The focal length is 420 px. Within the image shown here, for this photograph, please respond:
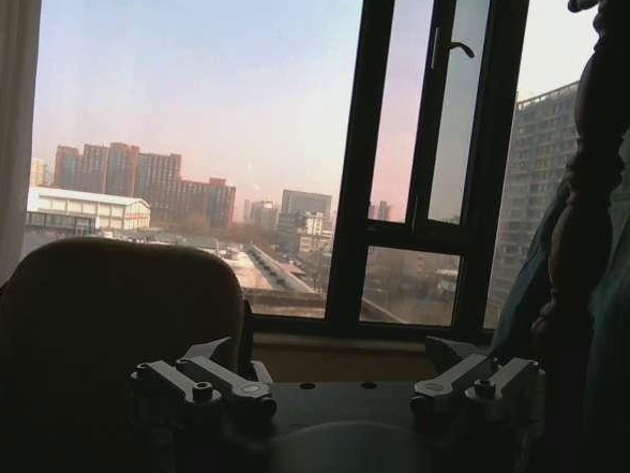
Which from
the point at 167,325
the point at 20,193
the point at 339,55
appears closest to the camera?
the point at 167,325

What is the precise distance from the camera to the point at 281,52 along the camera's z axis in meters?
1.377

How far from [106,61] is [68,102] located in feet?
0.530

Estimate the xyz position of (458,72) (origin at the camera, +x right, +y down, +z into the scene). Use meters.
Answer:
(0.513, -0.587, 1.547)

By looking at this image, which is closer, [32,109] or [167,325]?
[167,325]

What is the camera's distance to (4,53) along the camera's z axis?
3.426ft

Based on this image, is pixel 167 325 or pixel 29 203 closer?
pixel 167 325

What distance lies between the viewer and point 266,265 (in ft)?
4.615

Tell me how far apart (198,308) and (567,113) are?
165.6 centimetres

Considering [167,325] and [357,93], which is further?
[357,93]

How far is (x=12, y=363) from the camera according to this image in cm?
63.3

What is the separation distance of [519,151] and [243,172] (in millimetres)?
1055

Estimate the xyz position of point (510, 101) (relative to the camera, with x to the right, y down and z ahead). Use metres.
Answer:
(0.723, -0.498, 1.594)

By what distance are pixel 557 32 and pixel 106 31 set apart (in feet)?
5.275

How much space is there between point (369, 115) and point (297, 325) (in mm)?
752

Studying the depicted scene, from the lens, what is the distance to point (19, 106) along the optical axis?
1053 mm

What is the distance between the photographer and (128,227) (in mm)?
1271

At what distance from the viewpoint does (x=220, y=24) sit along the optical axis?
4.323 feet

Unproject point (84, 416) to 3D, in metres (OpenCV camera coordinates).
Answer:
(-0.368, 0.288, 0.660)

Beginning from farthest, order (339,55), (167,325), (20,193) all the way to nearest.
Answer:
1. (339,55)
2. (20,193)
3. (167,325)

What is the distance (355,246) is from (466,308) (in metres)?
0.519

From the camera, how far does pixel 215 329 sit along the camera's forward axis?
743 millimetres

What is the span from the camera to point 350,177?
4.789 feet
